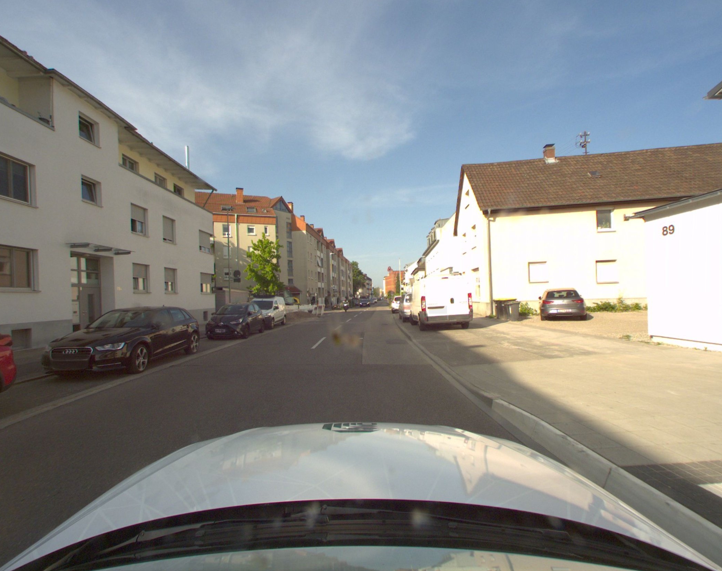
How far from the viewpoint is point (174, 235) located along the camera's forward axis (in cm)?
1846

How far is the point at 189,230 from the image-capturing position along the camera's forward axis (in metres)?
20.0

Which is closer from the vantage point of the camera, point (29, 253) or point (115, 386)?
point (115, 386)

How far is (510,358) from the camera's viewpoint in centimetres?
775

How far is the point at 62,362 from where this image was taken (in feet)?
20.1

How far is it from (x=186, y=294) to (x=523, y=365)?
18.5 m

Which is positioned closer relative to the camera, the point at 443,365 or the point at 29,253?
the point at 443,365

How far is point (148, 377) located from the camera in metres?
6.44

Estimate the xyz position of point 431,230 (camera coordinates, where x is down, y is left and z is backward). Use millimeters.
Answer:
(-7023, -9194, -44656)

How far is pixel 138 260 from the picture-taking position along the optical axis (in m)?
15.2

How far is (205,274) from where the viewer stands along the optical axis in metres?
22.0

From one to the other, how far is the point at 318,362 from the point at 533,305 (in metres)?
15.6

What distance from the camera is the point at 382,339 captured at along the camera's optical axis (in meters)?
12.5

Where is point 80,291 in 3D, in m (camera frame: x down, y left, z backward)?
(0.25, 11.16, -12.69)

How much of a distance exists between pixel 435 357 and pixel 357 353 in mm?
2114

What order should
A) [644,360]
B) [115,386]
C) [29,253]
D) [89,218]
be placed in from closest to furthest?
[115,386] → [644,360] → [29,253] → [89,218]

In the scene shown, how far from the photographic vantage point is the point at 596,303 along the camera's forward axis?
1886cm

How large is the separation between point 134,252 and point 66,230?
138 inches

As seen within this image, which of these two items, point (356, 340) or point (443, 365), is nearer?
point (443, 365)

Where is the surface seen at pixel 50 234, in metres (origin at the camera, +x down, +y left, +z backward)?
(-1.71, 10.63, -10.93)

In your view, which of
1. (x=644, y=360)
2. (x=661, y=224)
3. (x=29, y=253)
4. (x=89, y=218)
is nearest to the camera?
(x=644, y=360)

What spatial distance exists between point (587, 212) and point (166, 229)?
23.1 meters

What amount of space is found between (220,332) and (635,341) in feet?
42.9
